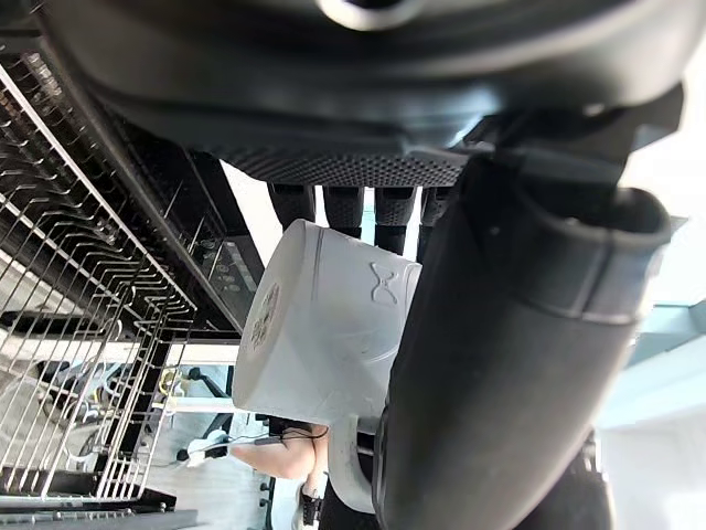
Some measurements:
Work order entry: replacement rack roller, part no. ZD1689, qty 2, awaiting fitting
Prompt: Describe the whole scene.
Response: A black gripper with ridged fingers is close to a white cup or mug with a raised design on its side. On the left is a metal wire rack with rows of tines. Behind them are a pale floor with cables and part of a person's bare leg or arm, with a bright white area on the right.

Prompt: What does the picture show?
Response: A black robotic gripper is at a white cup beside a metal wire rack.

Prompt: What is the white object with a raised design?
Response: A cup or mug

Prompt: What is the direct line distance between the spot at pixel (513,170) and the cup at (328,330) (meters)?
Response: 0.070 m

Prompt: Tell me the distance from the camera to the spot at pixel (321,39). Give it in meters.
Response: 0.038 m

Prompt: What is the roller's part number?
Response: ZD1689

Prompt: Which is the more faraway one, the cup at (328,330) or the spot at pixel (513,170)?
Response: the cup at (328,330)

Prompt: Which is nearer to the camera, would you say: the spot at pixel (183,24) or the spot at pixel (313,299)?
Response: the spot at pixel (183,24)

